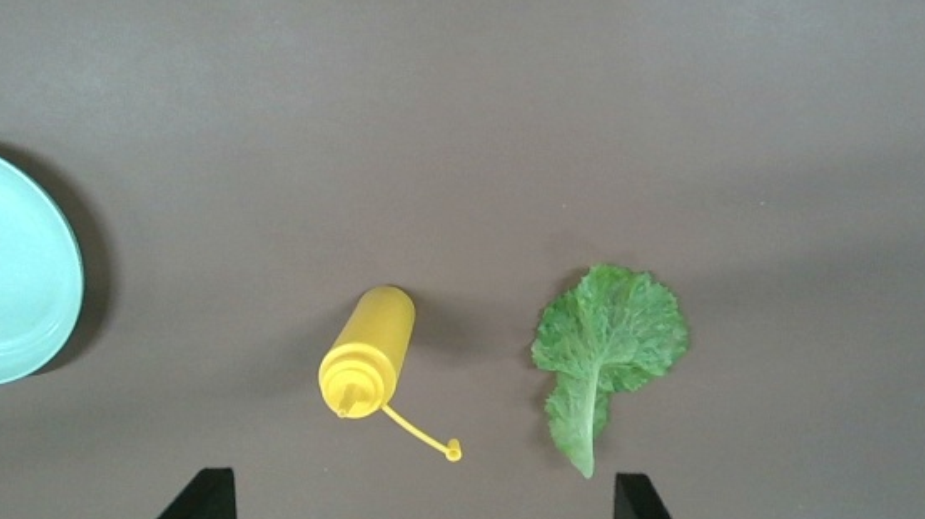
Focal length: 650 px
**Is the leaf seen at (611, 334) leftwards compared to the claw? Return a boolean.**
False

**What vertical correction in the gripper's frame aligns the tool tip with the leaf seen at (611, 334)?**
Go 4.5 centimetres down.

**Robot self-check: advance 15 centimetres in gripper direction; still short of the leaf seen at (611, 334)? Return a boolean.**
True

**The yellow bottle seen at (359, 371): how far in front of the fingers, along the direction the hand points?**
Something like 21.5 centimetres.

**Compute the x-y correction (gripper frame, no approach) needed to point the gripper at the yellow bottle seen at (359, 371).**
Move 5.4 centimetres left and 3.5 centimetres down.

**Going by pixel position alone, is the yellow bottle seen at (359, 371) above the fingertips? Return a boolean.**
True.

